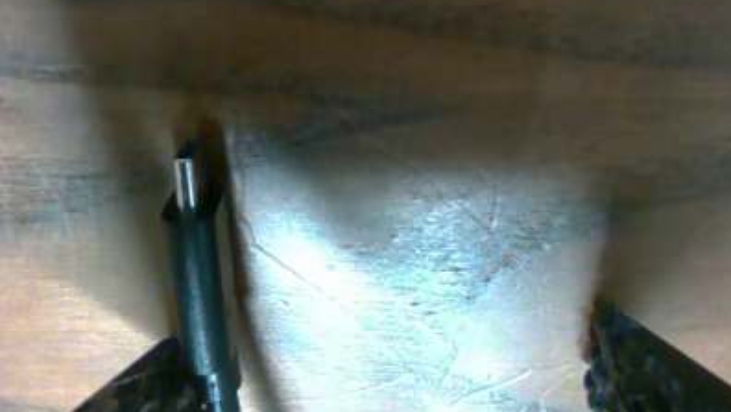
| point (527,218) distance from viewpoint | 8.2 cm. |
| point (316,374) distance from viewpoint | 10.1 cm. |
| point (235,285) distance from viewpoint | 9.0 cm. |
